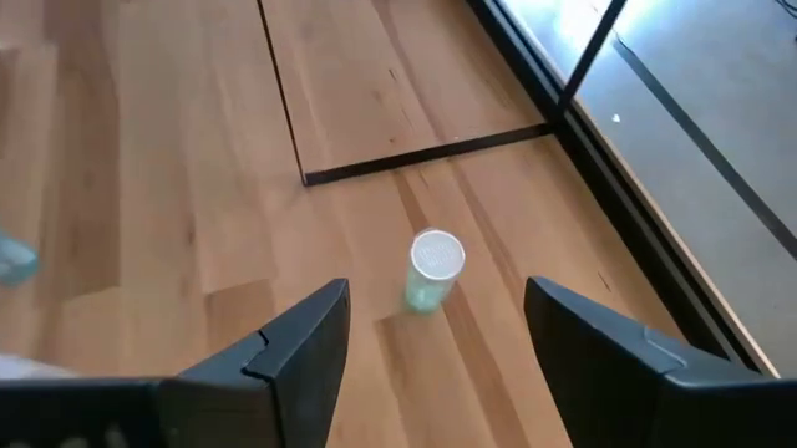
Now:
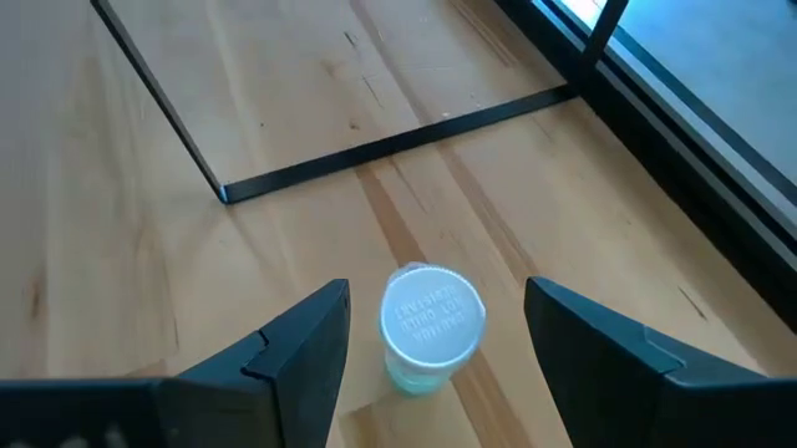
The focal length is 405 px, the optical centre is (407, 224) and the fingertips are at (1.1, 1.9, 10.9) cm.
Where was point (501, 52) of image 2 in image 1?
[500, 96]
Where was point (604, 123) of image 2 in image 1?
[568, 156]
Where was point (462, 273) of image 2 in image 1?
[458, 239]
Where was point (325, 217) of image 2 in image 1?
[371, 202]
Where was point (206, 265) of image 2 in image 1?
[293, 225]
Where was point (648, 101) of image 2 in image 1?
[597, 146]
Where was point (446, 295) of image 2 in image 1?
[447, 247]
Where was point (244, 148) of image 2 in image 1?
[318, 148]
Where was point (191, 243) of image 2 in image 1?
[283, 210]
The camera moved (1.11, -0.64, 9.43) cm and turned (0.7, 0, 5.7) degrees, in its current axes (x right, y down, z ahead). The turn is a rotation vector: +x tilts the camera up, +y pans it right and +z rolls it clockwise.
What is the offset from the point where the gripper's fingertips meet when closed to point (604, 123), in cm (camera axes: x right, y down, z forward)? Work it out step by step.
In image 1: (568, 156)
Lens distortion: small
Without the rotation = (568, 156) rotated by (-0.7, 0, -5.7) degrees = (560, 145)
Parallax in x = 560 - 604 = -44 px
Pixels from centre = 560 - 407 = 153 px
Depth = (focal length · move right - pixels from centre · move ahead) / parallax = (405 · 1.11 - 153 · 9.43) / (-44) = (449.55 - 1442.79) / (-44) = -993.24 / (-44) = 22.6 cm
Right of the camera ≈ 11.1 cm
Down from the camera ≈ -5.6 cm
From the fingertips = (right, down, depth) - fingertips = (11.1, -5.6, 22.6) - (1.1, 1.9, 10.9) = (10.0, -7.5, 11.7) cm
Is that point where the fingertips would close? no
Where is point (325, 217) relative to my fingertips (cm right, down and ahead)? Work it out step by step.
In image 1: (371, 202)
Lens distortion: small
Without the rotation = (371, 202) rotated by (-0.7, 0, -5.7) degrees = (369, 211)
Parallax in x = 369 - 325 = 44 px
Pixels from centre = 369 - 407 = -38 px
Depth = (focal length · move right - pixels from centre · move ahead) / parallax = (405 · 1.11 - (-38) · 9.43) / 44 = (449.55 - (-358.34)) / 44 = 807.89 / 44 = 18.4 cm
Right of the camera = (x - centre x) · depth / focal length = (325 - 407) · 18.4 / 405 = -3.7 cm
Down from the camera = (y - centre y) · depth / focal length = (217 - 224) · 18.4 / 405 = -0.3 cm
From the fingertips = (right, down, depth) - fingertips = (-3.7, -0.3, 18.4) - (1.1, 1.9, 10.9) = (-4.8, -2.2, 7.5) cm
Is that point where the fingertips would close? no
